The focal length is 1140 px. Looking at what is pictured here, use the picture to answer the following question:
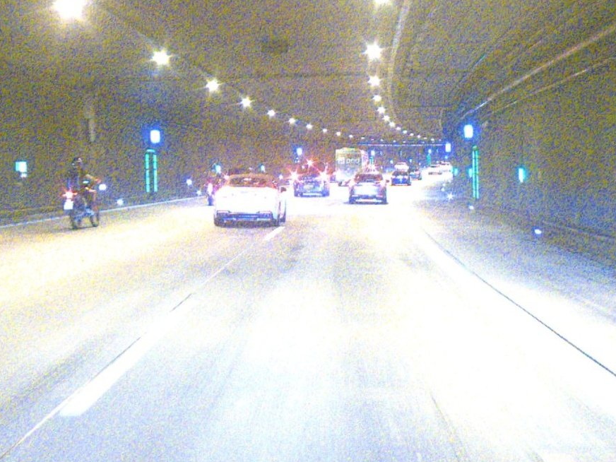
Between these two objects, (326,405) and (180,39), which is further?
(180,39)

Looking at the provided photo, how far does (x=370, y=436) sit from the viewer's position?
666cm

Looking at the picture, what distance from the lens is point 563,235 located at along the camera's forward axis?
25.8 m

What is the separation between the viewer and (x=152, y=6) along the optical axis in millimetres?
25288

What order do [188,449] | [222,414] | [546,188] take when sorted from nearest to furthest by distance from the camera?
[188,449] < [222,414] < [546,188]

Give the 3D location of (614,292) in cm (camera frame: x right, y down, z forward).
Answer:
(401, 76, 1489)

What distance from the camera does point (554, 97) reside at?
29995mm

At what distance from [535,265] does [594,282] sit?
2876mm

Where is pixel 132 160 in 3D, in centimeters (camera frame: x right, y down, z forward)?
(-817, -317, 5327)

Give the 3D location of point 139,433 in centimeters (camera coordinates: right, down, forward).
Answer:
(-97, 111, 668)

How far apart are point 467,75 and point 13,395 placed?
1527 inches

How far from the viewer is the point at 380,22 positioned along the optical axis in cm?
2941

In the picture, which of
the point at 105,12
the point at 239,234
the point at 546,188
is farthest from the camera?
the point at 546,188

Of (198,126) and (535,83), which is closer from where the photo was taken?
(535,83)

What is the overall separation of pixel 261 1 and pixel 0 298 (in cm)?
1306

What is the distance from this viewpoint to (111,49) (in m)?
33.9

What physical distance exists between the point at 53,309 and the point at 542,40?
58.6ft

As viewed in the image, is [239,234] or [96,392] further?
[239,234]

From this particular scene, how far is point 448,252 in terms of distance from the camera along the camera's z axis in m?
21.9

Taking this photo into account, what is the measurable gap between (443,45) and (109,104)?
18.9 meters

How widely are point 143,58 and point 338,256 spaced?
18430 millimetres

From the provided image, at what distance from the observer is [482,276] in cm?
1685

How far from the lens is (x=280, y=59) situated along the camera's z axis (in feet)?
126
